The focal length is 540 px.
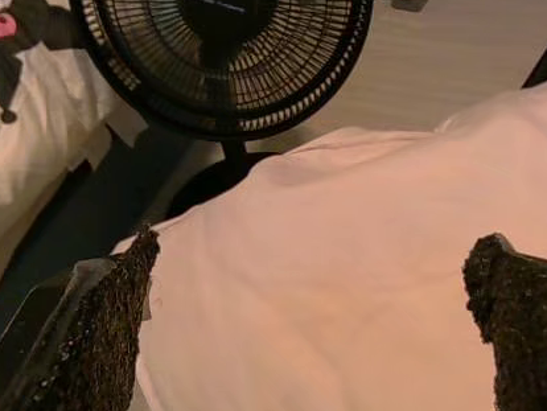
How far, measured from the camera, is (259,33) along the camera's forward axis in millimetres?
639

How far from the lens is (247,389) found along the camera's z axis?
0.218m

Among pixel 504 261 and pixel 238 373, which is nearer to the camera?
pixel 504 261

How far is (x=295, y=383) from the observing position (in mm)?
211

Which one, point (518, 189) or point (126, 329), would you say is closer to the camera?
point (126, 329)

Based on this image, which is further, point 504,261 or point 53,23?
point 53,23

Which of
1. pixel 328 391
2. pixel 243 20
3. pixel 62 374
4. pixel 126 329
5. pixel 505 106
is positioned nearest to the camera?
pixel 62 374

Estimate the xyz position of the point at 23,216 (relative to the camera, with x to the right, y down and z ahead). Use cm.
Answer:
(-33.8, 1.4, 71.3)

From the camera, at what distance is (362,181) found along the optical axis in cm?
25.8

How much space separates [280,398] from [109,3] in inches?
21.72

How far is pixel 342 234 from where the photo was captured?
0.792 feet

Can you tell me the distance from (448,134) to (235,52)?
1.410ft

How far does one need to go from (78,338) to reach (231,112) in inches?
24.71

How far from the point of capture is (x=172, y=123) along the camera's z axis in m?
0.690

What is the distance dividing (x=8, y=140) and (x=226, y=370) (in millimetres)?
507

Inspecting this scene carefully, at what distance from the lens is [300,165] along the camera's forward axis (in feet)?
0.978

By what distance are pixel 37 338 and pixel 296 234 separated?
18.5cm

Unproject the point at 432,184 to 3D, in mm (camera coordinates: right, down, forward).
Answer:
(72, -10, 247)

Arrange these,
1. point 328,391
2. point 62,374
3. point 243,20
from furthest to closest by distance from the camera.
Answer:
point 243,20, point 328,391, point 62,374

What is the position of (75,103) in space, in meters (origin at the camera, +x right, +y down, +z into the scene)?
(-0.267, -0.137, 0.720)

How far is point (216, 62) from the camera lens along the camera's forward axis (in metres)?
0.659

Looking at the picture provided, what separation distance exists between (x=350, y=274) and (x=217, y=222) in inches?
3.15

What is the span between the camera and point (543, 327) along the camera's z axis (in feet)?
0.270
